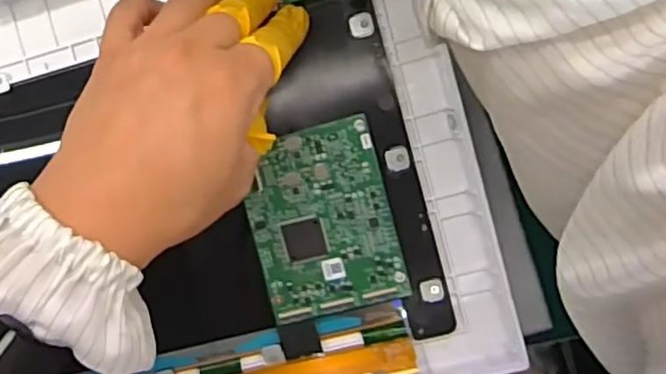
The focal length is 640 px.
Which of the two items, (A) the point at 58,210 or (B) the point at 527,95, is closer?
(A) the point at 58,210

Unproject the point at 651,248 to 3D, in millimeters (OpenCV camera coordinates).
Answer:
(120, 24, 284)

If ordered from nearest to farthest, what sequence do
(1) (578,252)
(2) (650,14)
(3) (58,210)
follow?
1. (3) (58,210)
2. (2) (650,14)
3. (1) (578,252)

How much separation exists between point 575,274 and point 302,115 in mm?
139

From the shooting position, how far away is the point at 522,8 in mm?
246

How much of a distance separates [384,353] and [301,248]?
0.069 m

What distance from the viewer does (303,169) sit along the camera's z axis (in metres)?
0.333

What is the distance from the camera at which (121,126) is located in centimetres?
23.9

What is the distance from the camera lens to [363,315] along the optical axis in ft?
1.175

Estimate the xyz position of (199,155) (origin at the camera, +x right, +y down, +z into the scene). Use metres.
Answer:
(-0.052, -0.012, 0.245)

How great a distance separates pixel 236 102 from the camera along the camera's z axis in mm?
254

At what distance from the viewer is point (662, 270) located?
0.872ft

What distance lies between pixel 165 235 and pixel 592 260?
0.175 meters

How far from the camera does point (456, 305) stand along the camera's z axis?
360 millimetres

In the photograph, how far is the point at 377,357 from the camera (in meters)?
0.347

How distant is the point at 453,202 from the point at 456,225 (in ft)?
0.040

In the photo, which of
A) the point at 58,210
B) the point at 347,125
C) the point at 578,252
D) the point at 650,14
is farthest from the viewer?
the point at 347,125

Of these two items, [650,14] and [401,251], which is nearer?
[650,14]

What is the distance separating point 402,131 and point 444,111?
0.079 feet

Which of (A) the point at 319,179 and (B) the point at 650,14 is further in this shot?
(A) the point at 319,179

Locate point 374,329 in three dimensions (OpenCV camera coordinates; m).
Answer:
(0.019, 0.075, 0.355)

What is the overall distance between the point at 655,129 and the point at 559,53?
4.1cm

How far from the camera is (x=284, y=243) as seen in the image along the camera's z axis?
337 millimetres
